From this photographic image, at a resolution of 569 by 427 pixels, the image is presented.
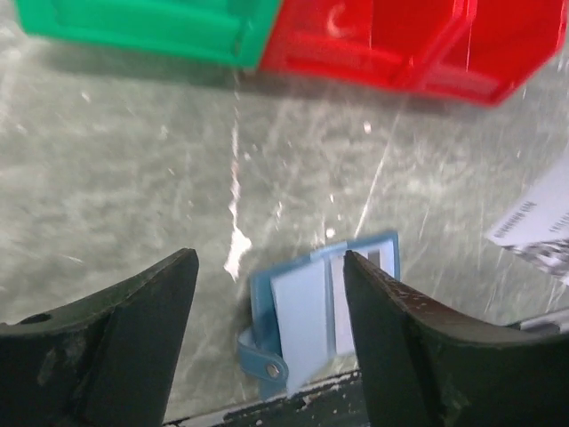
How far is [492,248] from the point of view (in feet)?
1.30

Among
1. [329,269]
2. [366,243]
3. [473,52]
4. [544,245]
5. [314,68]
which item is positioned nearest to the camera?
[544,245]

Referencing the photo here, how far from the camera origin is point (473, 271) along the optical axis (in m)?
0.39

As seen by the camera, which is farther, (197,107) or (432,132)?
(432,132)

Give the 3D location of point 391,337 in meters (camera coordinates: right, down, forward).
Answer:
(0.031, 0.035, 0.099)

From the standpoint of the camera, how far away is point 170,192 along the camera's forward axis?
0.758ft

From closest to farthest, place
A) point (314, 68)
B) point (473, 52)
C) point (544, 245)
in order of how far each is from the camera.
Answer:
point (544, 245) → point (314, 68) → point (473, 52)

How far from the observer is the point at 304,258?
0.899 ft

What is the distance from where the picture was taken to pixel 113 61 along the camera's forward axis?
20.6cm

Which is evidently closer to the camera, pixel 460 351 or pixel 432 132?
pixel 460 351

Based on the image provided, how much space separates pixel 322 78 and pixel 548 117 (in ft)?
1.05

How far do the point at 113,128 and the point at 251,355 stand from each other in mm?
164

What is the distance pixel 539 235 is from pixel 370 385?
0.407 feet

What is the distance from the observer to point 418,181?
330 mm

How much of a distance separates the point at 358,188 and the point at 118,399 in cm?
24.8

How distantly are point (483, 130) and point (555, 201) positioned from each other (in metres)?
0.22

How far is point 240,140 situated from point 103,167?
91mm

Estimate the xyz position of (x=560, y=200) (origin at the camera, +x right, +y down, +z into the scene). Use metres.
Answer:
(0.134, -0.007, 0.167)

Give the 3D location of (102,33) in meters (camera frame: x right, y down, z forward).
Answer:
(-0.091, -0.092, 0.173)

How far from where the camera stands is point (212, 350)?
0.26 metres

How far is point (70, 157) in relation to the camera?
0.20 meters

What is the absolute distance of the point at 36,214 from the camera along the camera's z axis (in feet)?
0.66

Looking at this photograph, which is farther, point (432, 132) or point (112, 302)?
point (432, 132)
